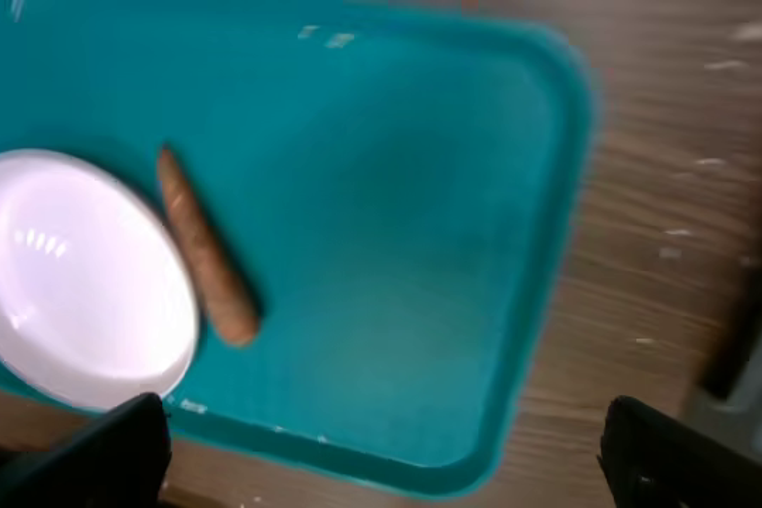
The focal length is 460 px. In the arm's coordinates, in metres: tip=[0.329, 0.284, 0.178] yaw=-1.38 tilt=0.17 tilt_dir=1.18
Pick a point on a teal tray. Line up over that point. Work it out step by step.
Teal tray: at (377, 127)
Spot straight below the gripper: (431, 211)
Offset right in the picture ≈ -0.032 m
Offset up in the picture ≈ 0.046 m
Picture right, in the arm's axes = (cos(yaw), sin(yaw)) = (cos(-1.38), sin(-1.38)) = (0.190, -0.982)
Picture up, in the arm's axes = (-sin(yaw), cos(yaw)) = (0.982, 0.190)
Move = offset right × picture right + offset up × picture up = -0.032 × (0.190, -0.982) + 0.046 × (0.982, 0.190) = (0.039, 0.040) m
New position = tip + move = (0.329, 0.284) + (0.039, 0.040) = (0.368, 0.324) m
Distance to move = √(0.039² + 0.040²) = 0.056 m
Lined up already (within 0.02 m)? 0.056 ≥ 0.02, so no
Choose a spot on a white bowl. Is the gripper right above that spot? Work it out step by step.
White bowl: at (69, 277)
Spot straight below the gripper: (431, 211)
Offset right in the picture ≈ -0.249 m
Offset up in the picture ≈ -0.057 m
Picture right, in the arm's axes = (cos(yaw), sin(yaw)) = (cos(-1.38), sin(-1.38)) = (0.190, -0.982)
Picture up, in the arm's axes = (-sin(yaw), cos(yaw)) = (0.982, 0.190)
Move = offset right × picture right + offset up × picture up = -0.249 × (0.190, -0.982) + (-0.057) × (0.982, 0.190) = (-0.103, 0.234) m
New position = tip + move = (0.329, 0.284) + (-0.103, 0.234) = (0.226, 0.518) m
Distance to move = √((-0.103)² + 0.234²) = 0.256 m
Lined up (within 0.02 m)? 0.256 ≥ 0.02, so no
